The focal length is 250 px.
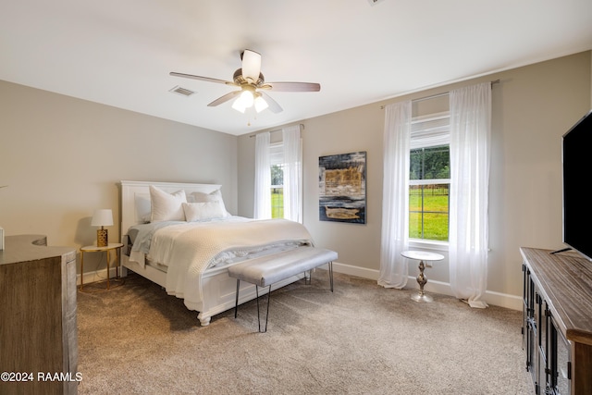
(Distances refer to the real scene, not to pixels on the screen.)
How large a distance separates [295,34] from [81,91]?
294cm

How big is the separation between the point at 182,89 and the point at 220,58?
1.00 metres

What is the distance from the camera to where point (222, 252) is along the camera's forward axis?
2377 mm

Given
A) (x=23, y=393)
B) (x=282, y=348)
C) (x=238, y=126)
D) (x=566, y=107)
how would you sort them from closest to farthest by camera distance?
(x=23, y=393) → (x=282, y=348) → (x=566, y=107) → (x=238, y=126)

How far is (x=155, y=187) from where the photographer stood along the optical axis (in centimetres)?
383

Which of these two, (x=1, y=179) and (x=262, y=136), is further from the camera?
(x=262, y=136)

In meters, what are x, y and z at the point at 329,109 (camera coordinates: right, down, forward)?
(0.53, -1.38, 3.86)

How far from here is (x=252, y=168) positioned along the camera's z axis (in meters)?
5.11

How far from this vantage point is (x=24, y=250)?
43.4 inches

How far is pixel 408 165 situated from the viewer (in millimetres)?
3152

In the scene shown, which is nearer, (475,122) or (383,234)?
(475,122)

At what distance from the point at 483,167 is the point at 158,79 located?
149 inches

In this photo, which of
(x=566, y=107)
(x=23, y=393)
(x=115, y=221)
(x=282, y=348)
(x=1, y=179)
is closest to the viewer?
(x=23, y=393)

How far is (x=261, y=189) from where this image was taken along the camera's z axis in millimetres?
4789

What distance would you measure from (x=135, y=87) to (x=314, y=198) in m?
2.90

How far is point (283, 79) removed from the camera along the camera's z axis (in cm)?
285

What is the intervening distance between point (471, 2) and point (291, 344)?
2853 mm

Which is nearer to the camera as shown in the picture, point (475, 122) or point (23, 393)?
point (23, 393)

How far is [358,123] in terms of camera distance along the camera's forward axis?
3.69 m

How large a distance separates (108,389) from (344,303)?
208cm

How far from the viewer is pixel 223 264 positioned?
2438 mm

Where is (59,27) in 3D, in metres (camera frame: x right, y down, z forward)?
(-1.90, -1.37, 1.97)

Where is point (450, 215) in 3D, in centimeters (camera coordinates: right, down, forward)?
(182, 21, 288)
